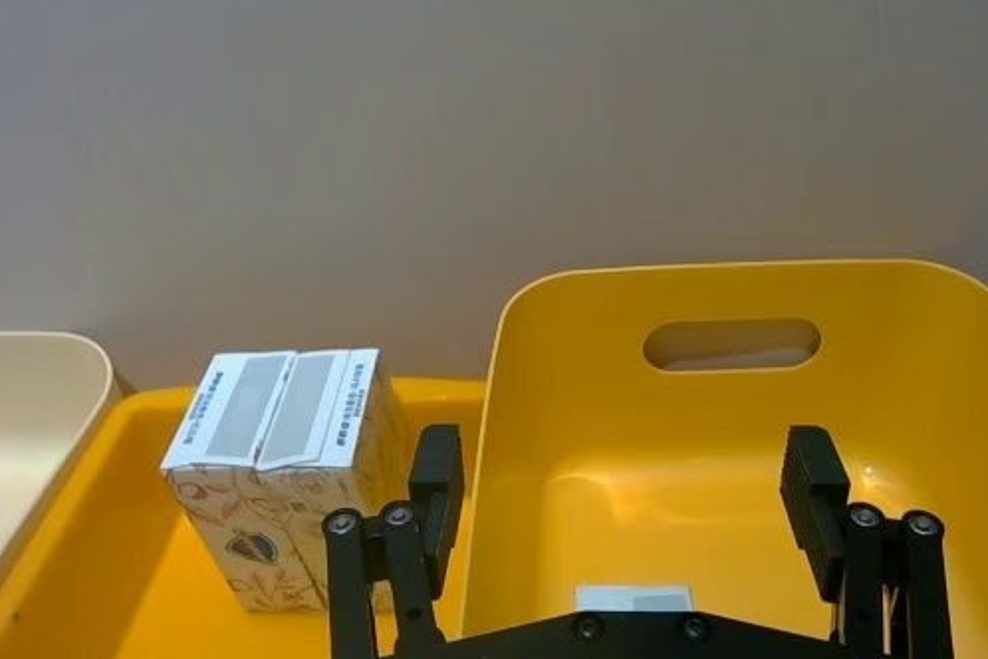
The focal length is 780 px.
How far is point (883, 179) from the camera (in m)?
0.312
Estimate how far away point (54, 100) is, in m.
0.303
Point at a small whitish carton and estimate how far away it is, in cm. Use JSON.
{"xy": [209, 463], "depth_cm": 27.6}
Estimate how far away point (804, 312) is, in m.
0.347
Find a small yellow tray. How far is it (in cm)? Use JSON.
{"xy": [112, 656], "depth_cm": 32.3}
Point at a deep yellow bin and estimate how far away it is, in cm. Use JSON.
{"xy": [623, 471], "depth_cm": 38.9}
